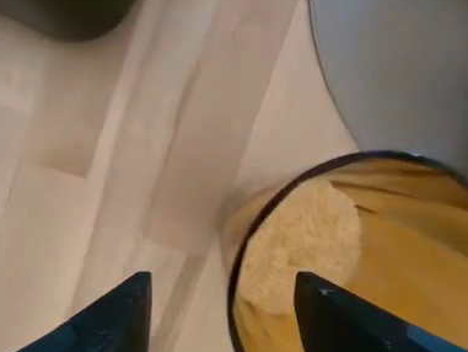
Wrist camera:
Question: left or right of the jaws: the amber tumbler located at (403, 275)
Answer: right

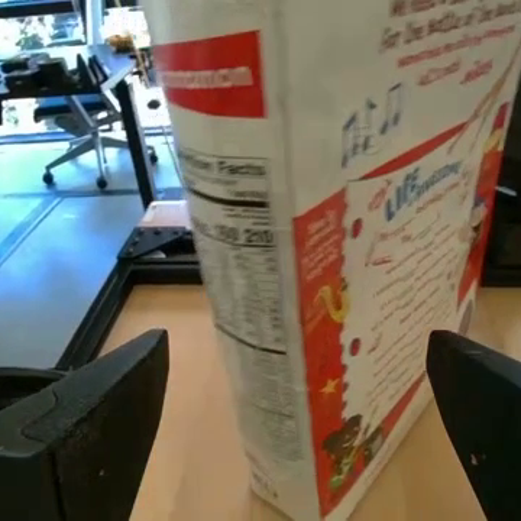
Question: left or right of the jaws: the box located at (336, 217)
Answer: right

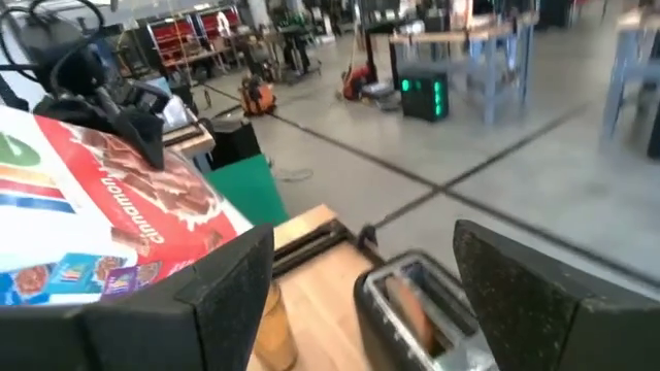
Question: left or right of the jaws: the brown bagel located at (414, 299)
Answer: right

